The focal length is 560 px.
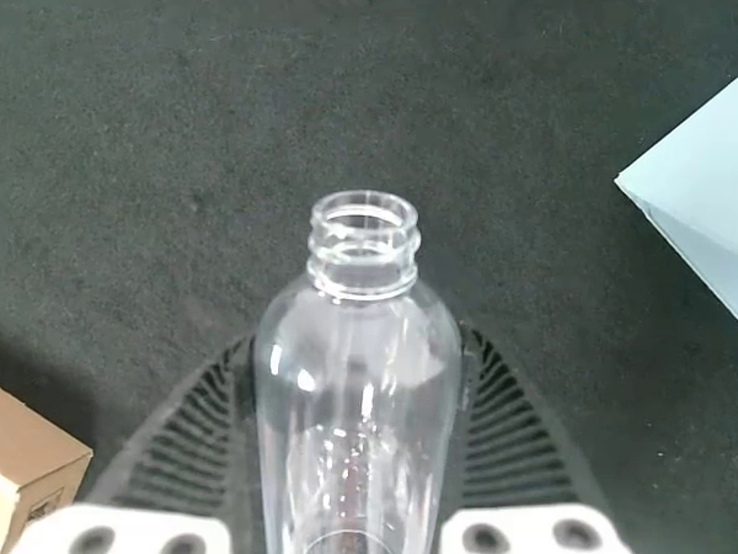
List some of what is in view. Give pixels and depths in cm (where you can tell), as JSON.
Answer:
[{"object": "light blue sheet", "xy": [721, 219], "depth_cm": 22.6}, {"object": "clear bottle", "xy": [358, 390]}]

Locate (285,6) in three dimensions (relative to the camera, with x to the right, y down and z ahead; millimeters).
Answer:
(-40, -130, 268)

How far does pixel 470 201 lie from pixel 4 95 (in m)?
0.265

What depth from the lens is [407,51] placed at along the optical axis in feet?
0.841

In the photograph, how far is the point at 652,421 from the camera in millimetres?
243

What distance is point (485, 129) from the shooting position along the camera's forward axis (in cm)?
25.0

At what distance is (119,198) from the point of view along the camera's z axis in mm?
297

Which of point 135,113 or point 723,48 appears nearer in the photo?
point 723,48

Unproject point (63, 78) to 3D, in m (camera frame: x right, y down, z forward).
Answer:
(-0.164, -0.107, 0.301)

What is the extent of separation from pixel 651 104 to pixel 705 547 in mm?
191

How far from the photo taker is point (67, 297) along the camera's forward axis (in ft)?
1.015

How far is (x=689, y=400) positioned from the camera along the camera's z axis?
239 mm

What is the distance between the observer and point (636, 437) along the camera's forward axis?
0.802 ft

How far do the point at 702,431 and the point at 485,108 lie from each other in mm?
167

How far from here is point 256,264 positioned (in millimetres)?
280

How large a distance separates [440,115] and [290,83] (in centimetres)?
7.5

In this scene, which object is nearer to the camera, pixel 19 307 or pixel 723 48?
pixel 723 48

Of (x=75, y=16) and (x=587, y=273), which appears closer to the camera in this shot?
(x=587, y=273)
